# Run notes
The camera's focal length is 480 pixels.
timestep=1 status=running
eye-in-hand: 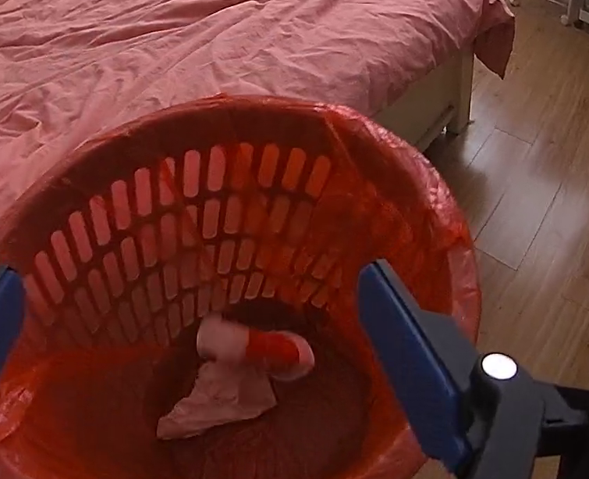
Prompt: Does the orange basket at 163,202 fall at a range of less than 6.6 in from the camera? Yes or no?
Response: No

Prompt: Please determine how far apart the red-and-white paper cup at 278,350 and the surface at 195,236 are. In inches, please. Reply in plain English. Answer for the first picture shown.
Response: The estimated distance from the surface at 195,236 to the red-and-white paper cup at 278,350 is 4.8 in.

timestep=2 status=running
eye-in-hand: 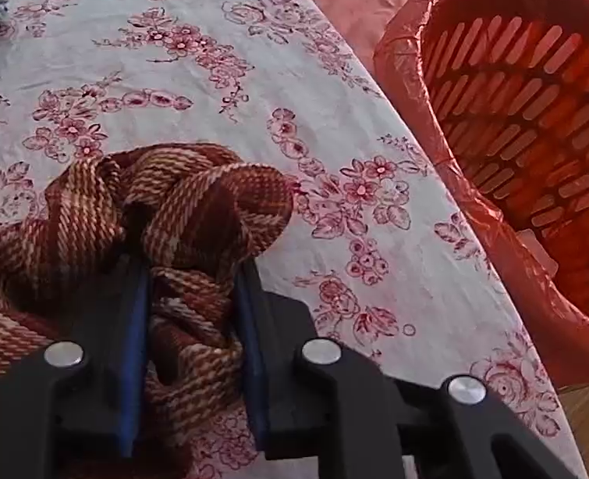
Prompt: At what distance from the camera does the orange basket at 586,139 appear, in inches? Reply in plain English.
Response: In this image, the depth of the orange basket at 586,139 is roughly 13.8 in.

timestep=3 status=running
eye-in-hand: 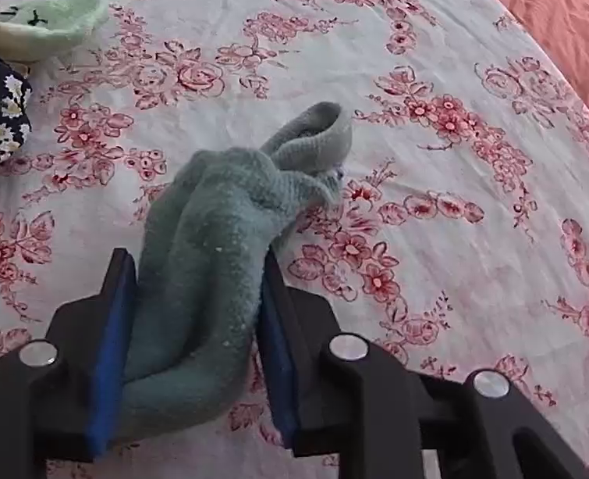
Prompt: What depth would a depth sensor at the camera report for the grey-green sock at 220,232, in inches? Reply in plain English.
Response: The z-distance from the camera to the grey-green sock at 220,232 is 4.2 in.

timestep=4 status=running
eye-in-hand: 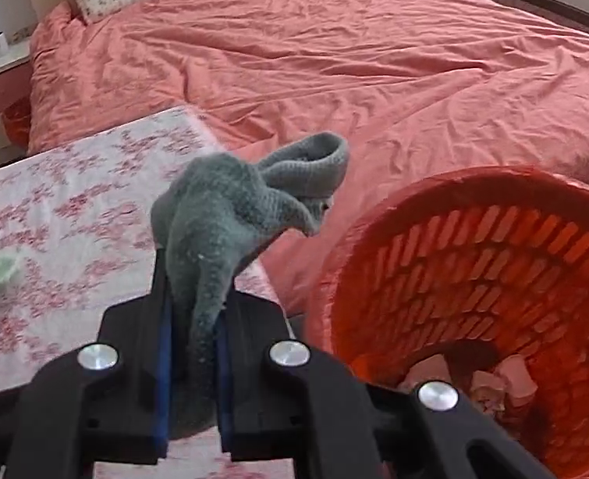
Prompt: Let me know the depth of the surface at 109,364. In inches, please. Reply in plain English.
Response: The camera is separated from the surface at 109,364 by 3.0 in.

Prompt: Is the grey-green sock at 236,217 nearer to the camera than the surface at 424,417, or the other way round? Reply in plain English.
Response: Weighing the surface at 424,417 against the grey-green sock at 236,217 for camera distance, the nearer is the surface at 424,417.

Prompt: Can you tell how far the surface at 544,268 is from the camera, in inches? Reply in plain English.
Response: Judging by eye, the surface at 544,268 is 16.3 in from the camera.

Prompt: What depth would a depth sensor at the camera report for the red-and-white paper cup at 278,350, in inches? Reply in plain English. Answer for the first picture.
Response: The red-and-white paper cup at 278,350 has a depth from the camera of 16.1 in.

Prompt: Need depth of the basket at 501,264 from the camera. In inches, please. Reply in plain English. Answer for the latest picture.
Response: The basket at 501,264 lies at roughly 17.3 in from the camera.

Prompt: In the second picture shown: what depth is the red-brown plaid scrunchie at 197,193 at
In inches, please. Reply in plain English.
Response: The camera's distance to the red-brown plaid scrunchie at 197,193 comes out to 4.2 in.

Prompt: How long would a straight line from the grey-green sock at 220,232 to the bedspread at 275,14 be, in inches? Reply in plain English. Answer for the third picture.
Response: The direct distance between the grey-green sock at 220,232 and the bedspread at 275,14 works out to 4.9 in.

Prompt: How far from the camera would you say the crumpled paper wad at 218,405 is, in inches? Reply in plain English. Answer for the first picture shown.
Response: Relative to the camera, the crumpled paper wad at 218,405 sits at a depth of 16.0 in.

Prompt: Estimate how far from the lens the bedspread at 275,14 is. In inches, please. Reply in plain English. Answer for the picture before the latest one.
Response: The bedspread at 275,14 appears at a camera distance of 7.4 in.

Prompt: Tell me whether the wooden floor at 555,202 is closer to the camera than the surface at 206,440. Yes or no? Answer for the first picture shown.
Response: No

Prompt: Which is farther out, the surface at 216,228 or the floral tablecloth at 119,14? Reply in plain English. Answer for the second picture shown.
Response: When the surface at 216,228 and the floral tablecloth at 119,14 are compared by camera distance, the farther is the floral tablecloth at 119,14.

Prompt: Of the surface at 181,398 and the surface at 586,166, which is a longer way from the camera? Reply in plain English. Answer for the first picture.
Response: When the surface at 181,398 and the surface at 586,166 are compared by camera distance, the farther is the surface at 586,166.

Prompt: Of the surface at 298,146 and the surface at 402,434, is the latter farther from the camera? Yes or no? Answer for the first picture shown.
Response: No

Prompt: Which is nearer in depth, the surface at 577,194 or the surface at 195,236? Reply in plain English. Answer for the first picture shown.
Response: Of the surface at 577,194 and the surface at 195,236, the camera is closer to the surface at 195,236.

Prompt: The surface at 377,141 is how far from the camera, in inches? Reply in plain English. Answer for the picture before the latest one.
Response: Judging by eye, the surface at 377,141 is 6.2 in from the camera.

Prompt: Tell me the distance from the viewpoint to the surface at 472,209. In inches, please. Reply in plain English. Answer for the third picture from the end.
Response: In camera coordinates, the surface at 472,209 has a depth of 6.7 in.

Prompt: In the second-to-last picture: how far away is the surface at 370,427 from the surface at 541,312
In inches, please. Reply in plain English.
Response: Going straight from the surface at 541,312 to the surface at 370,427 covers 3.4 in.

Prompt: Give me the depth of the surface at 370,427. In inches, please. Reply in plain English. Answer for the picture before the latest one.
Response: From the lens, the surface at 370,427 is about 2.7 in away.

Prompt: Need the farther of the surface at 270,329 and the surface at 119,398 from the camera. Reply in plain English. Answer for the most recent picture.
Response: Given the surface at 270,329 and the surface at 119,398, the farther one from the lens is the surface at 270,329.

